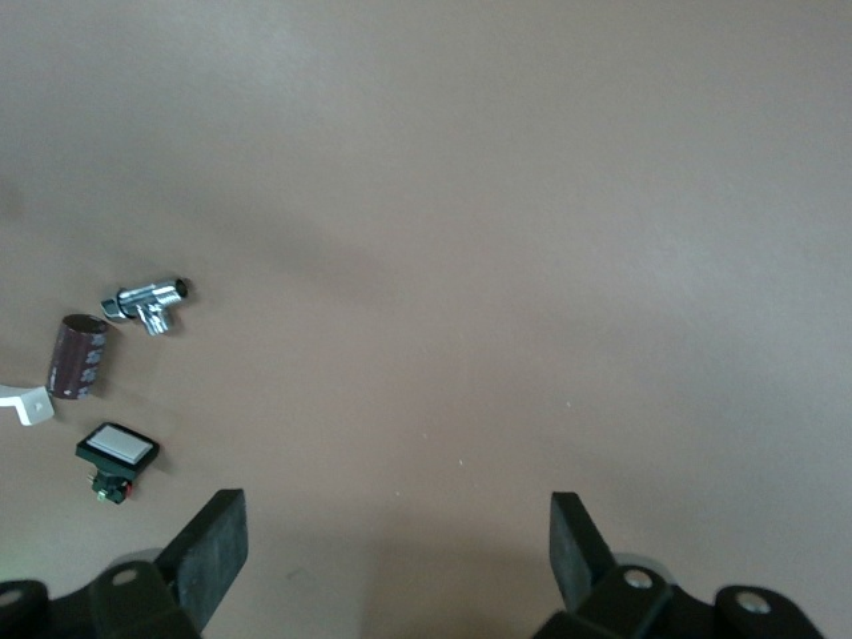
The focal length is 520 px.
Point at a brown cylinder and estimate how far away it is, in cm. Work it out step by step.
Location: (77, 352)
Opposite edges: (66, 398), (87, 314)
Span in pixels = sqrt((87 - 66)**2 + (398 - 314)**2) = 87 px
Real span ~ 6.6 cm
Distance = focal length * real span / span in pixels = 520 * 6.6 / 87 = 39.4 cm
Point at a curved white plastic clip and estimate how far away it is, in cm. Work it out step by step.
Location: (33, 406)
Opposite edges: (26, 425), (27, 389)
Span in pixels = sqrt((27 - 26)**2 + (425 - 389)**2) = 36 px
Real span ~ 2.8 cm
Distance = focal length * real span / span in pixels = 520 * 2.8 / 36 = 40.4 cm
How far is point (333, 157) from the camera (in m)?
0.357
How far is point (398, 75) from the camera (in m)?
0.340
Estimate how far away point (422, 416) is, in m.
0.402
